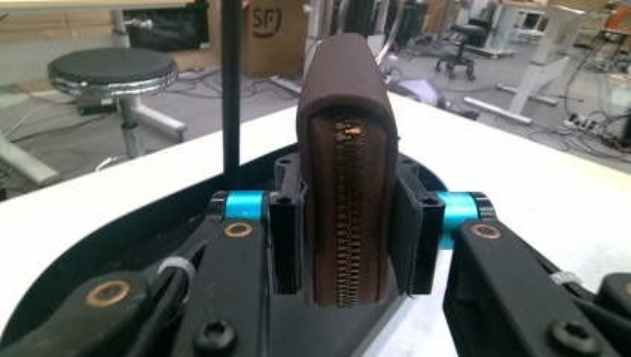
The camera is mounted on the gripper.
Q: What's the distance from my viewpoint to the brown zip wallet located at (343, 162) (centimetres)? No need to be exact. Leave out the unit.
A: 8
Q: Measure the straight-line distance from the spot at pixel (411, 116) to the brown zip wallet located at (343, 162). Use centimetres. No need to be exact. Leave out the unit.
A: 42
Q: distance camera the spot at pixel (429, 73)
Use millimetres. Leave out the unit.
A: 3138
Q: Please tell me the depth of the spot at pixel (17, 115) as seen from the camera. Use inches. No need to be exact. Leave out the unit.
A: 64
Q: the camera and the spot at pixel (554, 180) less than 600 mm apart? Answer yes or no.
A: Yes
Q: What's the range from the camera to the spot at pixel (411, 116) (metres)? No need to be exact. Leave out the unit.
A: 0.47
